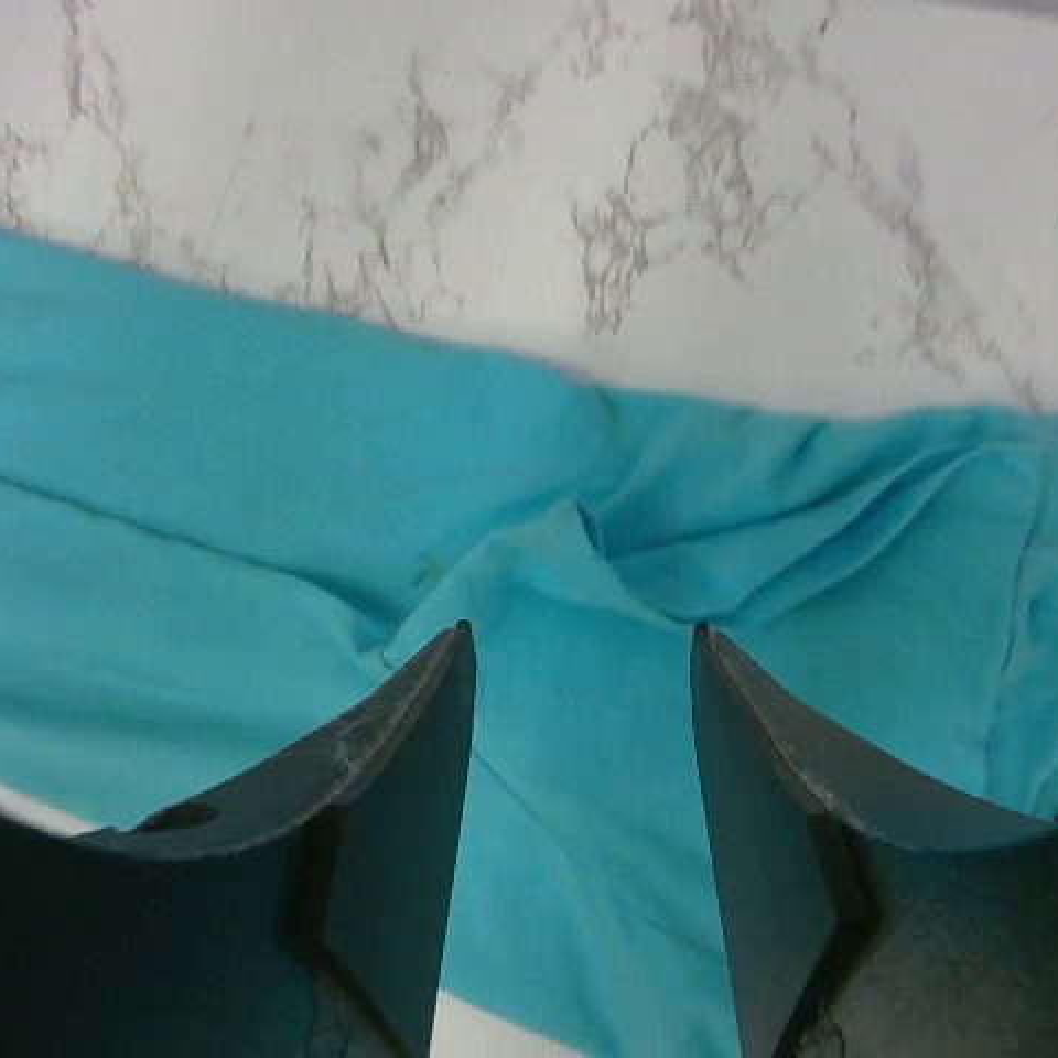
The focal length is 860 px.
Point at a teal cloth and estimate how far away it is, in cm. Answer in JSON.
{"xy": [186, 512], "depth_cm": 30.1}
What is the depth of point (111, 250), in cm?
32.2
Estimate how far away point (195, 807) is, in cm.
7.7
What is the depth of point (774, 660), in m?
0.26
